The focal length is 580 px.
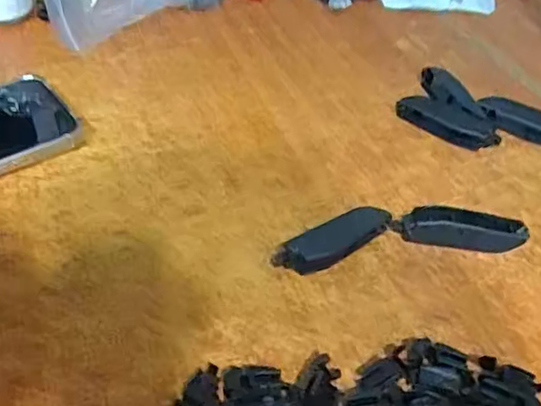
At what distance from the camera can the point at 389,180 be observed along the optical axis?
1.273 feet

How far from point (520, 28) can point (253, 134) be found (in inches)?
13.00

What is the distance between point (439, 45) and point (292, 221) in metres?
0.264

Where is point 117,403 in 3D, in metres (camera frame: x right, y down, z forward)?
(-0.068, 0.089, 0.260)

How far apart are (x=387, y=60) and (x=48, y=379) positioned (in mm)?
374

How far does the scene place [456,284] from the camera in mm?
327

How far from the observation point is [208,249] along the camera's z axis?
332mm

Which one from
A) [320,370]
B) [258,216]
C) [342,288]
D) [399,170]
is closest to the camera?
[320,370]

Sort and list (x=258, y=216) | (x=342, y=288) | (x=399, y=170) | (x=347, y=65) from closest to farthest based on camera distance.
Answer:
1. (x=342, y=288)
2. (x=258, y=216)
3. (x=399, y=170)
4. (x=347, y=65)

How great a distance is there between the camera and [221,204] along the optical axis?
359 millimetres

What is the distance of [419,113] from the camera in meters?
0.441

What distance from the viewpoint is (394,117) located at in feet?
1.457

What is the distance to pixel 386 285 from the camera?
321 millimetres

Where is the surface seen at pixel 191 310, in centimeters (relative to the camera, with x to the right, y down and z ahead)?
(-4.0, 5.5, 29.7)

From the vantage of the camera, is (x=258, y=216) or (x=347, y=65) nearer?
(x=258, y=216)

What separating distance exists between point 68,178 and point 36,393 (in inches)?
5.62

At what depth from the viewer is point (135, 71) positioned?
453mm

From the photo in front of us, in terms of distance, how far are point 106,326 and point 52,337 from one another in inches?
1.01

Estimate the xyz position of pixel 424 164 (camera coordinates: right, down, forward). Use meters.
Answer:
(0.106, -0.026, 0.402)

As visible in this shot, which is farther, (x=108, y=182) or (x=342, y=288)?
(x=108, y=182)

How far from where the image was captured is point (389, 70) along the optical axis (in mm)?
489

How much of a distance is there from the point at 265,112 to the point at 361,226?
137 mm
